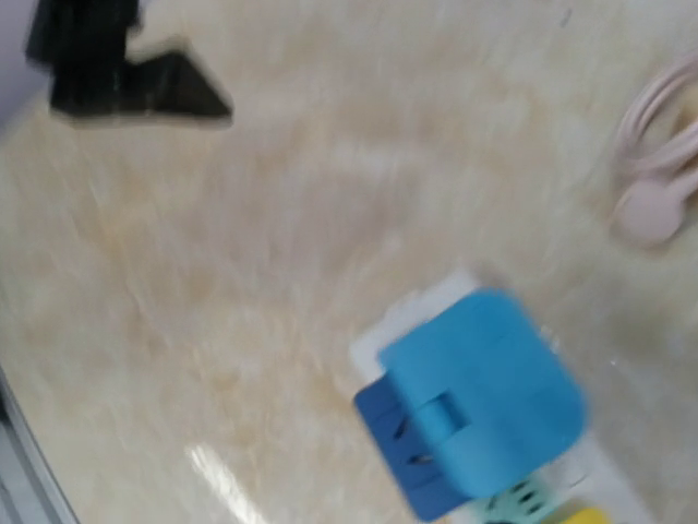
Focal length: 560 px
Q: Of pixel (x=347, y=137) and pixel (x=193, y=430), which has the smaller depth?
A: pixel (x=193, y=430)
Q: Compute the depth of pixel (x=383, y=409) in camera coordinates. No need to be exact.
A: approximately 22 centimeters
Q: Let me know the depth of pixel (x=43, y=59). No need to be exact.
A: approximately 20 centimeters
Q: camera-to-pixel (x=569, y=39) minus camera-to-pixel (x=687, y=178)? No need to be exact.
A: approximately 11 centimeters
Q: What is the distance between the camera and pixel (x=688, y=325)? No need to be exact.
A: approximately 27 centimeters
Q: How far off is pixel (x=383, y=409) from pixel (x=193, y=430)? No need to be exact.
A: approximately 16 centimeters
